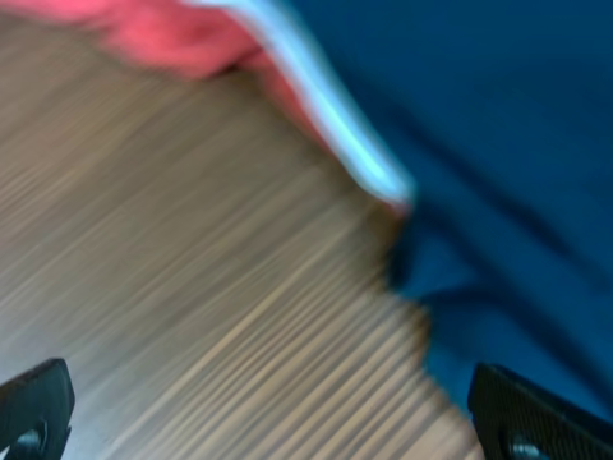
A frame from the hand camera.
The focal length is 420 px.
[request] Distance of the spot at (73, 143) from camera < 45 cm? True or false?
[reply] true
[request] Checking: how far is the spot at (171, 258) from the spot at (95, 189)? Report lengths in cm.
[reply] ~5.8 cm
[request] I want to know how far the spot at (281, 334) is from the camera. Report lengths in cm.
[reply] 21.7 cm.
[request] Compute the depth of the spot at (325, 216) in camera coordinates. Report lengths in cm.
[reply] The camera is 23.0 cm from the spot at (325, 216).
